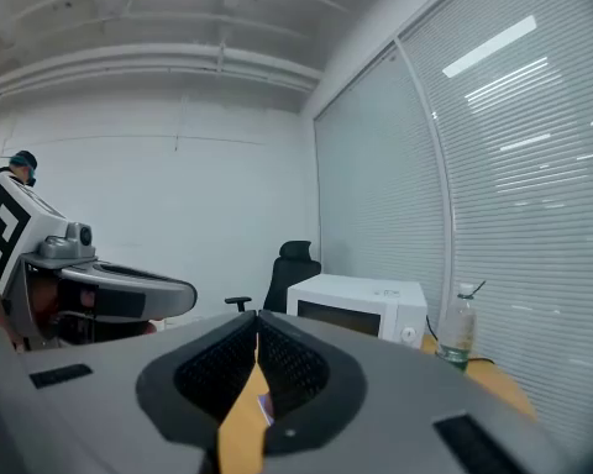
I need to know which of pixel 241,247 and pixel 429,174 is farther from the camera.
pixel 241,247
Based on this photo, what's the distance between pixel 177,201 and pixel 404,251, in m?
1.74
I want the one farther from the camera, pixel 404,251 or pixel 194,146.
pixel 194,146
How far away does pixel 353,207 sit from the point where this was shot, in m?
1.36
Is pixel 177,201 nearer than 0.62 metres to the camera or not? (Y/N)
N
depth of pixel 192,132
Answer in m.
1.44
